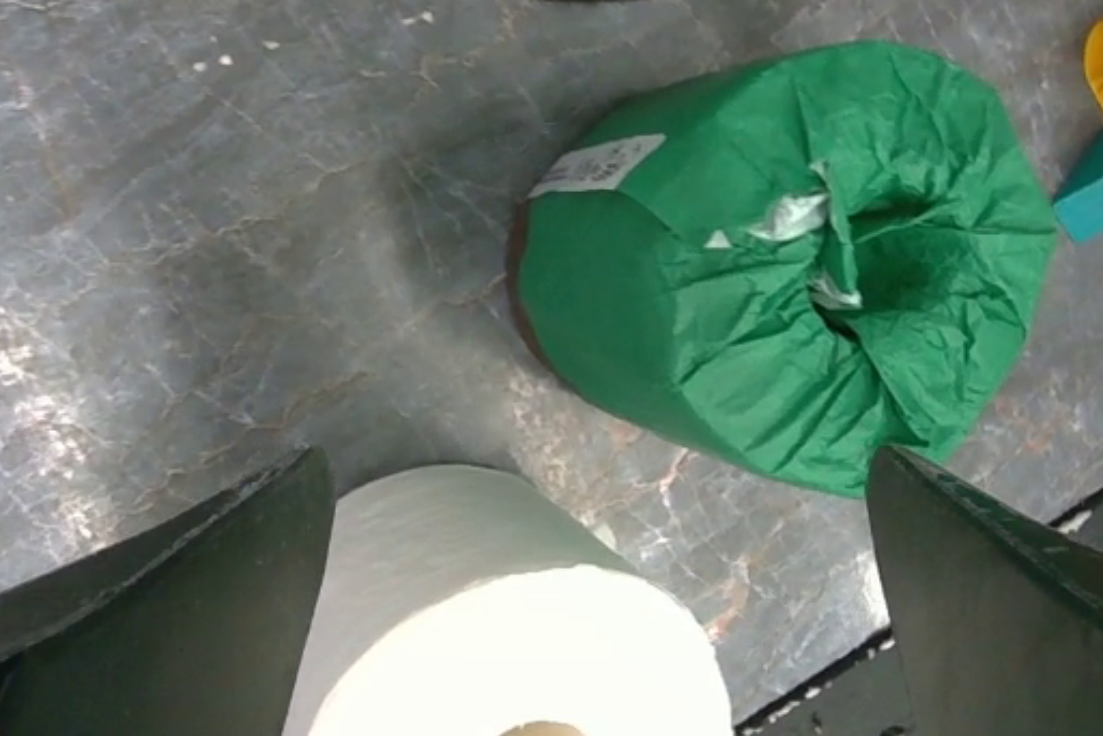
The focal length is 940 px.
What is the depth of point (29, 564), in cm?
26.0
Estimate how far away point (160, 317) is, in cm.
26.6
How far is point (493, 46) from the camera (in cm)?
29.5
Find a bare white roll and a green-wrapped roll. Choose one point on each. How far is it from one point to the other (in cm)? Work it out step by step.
Bare white roll: at (510, 730), depth ≈ 23.0 cm
Green-wrapped roll: at (781, 246), depth ≈ 21.2 cm
Difference across the image ≈ 13.4 cm
Depth difference = 23.0 - 21.2 = 1.8 cm
Distance = √(difference across the image² + depth difference²) = √(13.4² + 1.8²) = 13.5 cm
